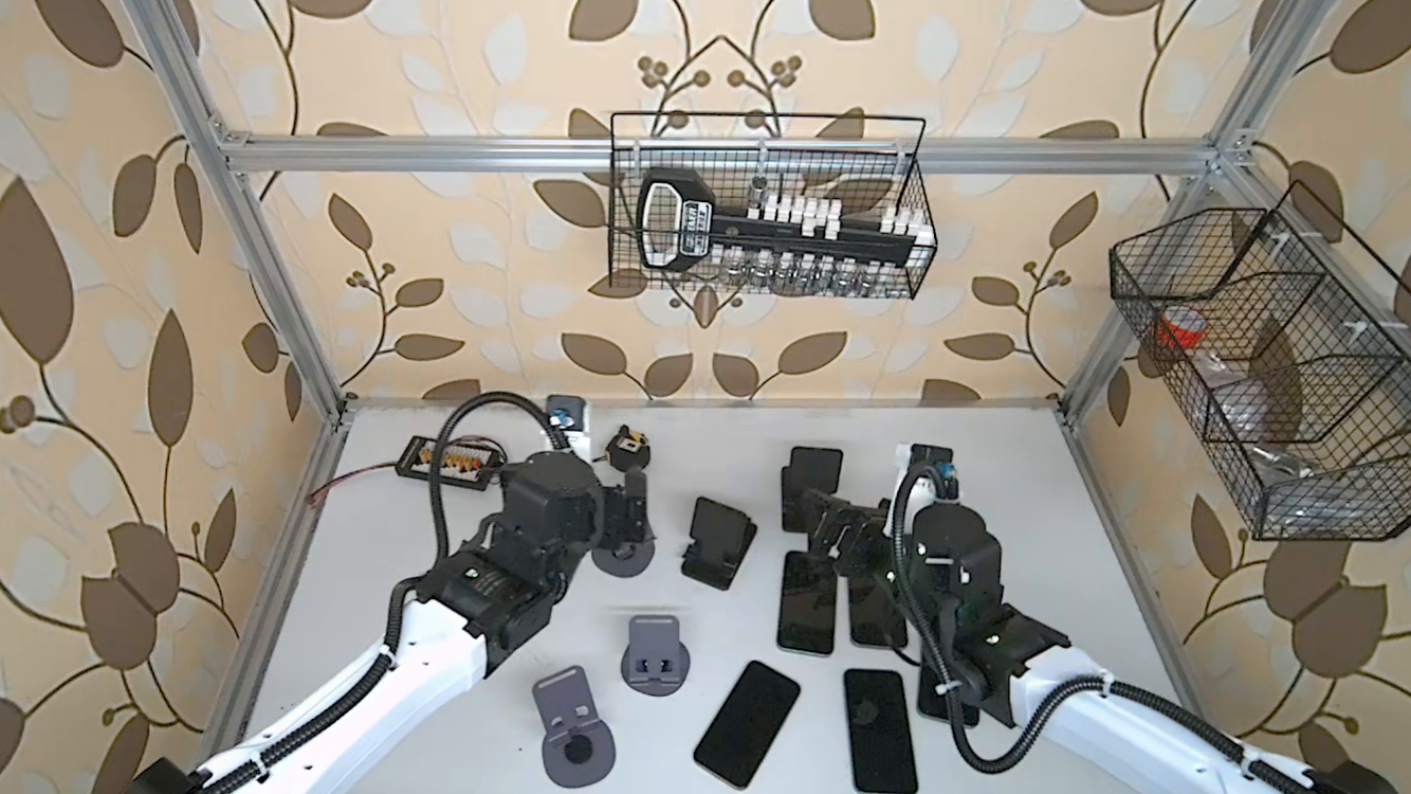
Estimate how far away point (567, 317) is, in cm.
114.7
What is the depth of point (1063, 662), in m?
0.593
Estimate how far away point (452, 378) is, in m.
1.240
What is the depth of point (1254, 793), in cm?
45.1
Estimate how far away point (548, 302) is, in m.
1.123
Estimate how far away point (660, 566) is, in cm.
104.3
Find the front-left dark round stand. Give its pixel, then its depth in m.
(579, 747), 0.877 m
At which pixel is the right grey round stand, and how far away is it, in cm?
(655, 662), 90.0 cm
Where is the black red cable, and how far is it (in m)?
(363, 470), 1.149 m
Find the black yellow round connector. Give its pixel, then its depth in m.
(624, 440), 1.147 m
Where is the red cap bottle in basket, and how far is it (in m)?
(1185, 324), 0.893 m
